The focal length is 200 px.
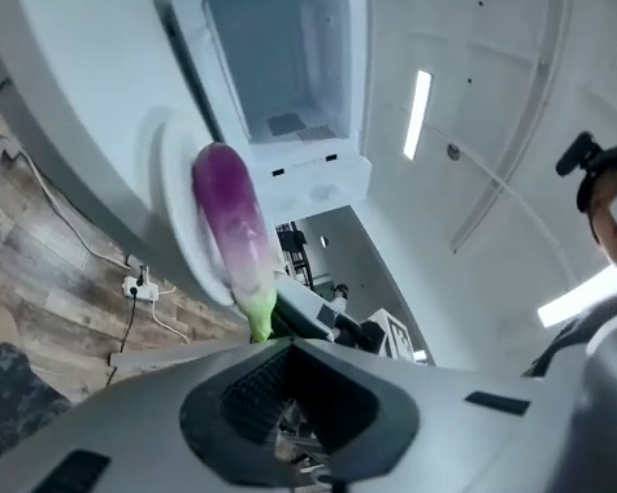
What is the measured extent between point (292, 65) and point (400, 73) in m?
4.262

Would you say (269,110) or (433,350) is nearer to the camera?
(269,110)

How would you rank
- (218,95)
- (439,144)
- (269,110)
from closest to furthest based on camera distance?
(218,95) < (269,110) < (439,144)

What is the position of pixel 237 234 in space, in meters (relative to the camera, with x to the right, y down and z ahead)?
(-0.043, -0.007, 0.114)

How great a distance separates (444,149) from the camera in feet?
9.075

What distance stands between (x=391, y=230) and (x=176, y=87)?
3669 mm

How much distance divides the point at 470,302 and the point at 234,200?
3789mm

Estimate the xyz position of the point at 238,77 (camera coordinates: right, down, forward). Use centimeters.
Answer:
(-15.7, -39.8, 35.0)

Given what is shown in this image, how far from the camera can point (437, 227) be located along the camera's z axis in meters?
3.350

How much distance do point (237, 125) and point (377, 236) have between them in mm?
3437

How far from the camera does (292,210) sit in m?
0.380

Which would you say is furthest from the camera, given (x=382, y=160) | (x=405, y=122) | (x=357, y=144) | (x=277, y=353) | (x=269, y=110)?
(x=382, y=160)

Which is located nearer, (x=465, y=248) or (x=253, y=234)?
(x=253, y=234)

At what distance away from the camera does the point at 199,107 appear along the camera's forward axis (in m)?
0.216

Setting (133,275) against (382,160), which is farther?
(382,160)

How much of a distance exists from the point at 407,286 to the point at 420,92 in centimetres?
277.1

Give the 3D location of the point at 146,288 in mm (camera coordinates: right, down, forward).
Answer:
(-749, 205, 730)

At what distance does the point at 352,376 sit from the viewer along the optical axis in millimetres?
67

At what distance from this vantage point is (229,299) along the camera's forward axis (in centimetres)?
11.7

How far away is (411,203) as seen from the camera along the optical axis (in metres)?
3.673

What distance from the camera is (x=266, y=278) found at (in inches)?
4.76

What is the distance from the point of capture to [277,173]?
1.107 feet

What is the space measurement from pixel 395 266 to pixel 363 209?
1290 mm
